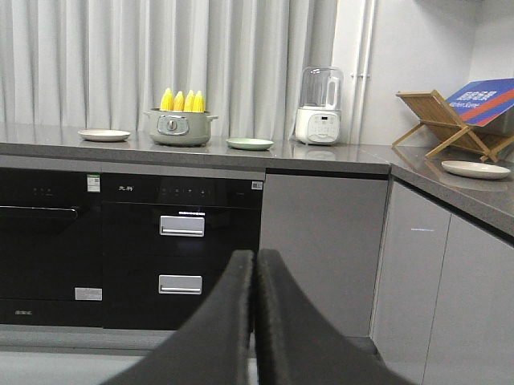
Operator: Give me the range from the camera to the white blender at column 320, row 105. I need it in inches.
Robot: 75.4 in
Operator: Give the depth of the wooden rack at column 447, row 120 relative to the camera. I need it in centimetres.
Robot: 167.4 cm
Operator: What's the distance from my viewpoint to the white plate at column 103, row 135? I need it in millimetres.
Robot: 1575 mm
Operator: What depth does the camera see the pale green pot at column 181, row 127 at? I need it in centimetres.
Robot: 151.3 cm
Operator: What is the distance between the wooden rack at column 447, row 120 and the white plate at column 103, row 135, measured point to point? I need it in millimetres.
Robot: 1407 mm
